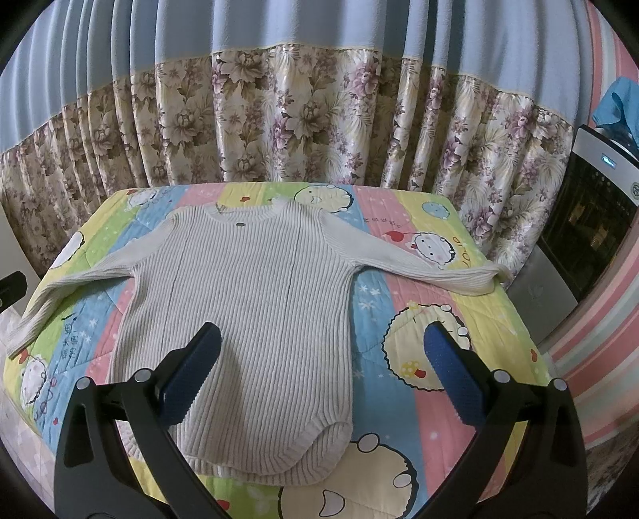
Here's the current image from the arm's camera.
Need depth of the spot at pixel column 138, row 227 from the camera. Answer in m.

0.469 m.

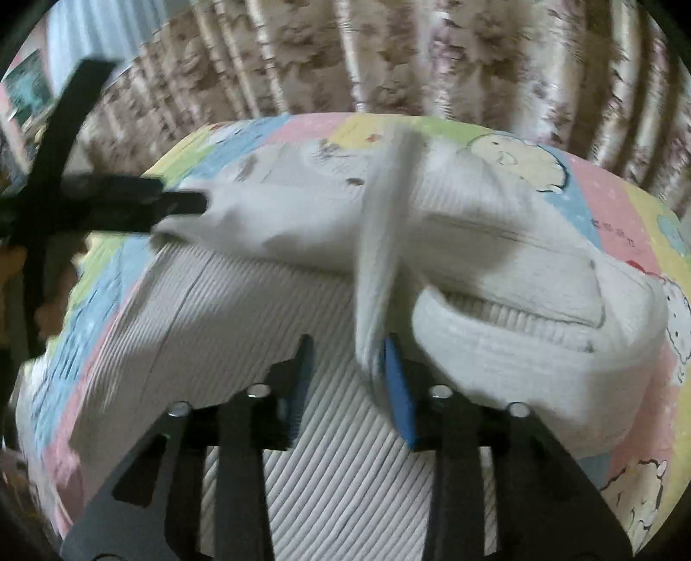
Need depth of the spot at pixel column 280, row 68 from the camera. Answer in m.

0.494 m.

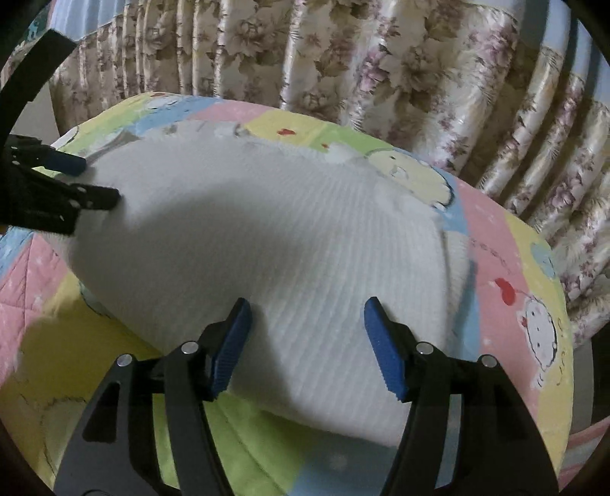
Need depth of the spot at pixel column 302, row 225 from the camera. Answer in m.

0.161 m.

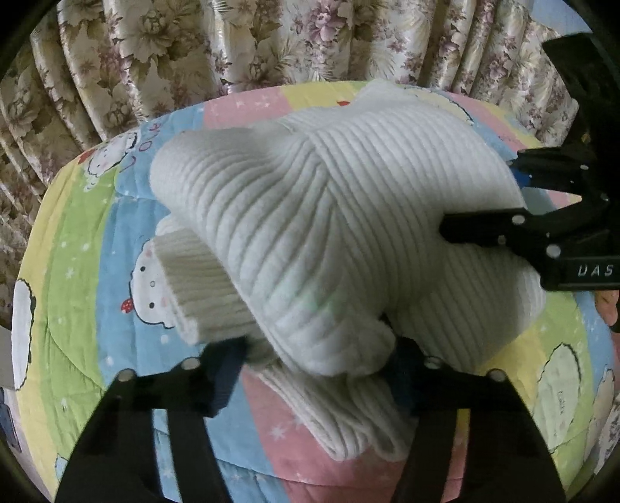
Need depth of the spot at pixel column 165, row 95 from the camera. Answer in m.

0.371 m.

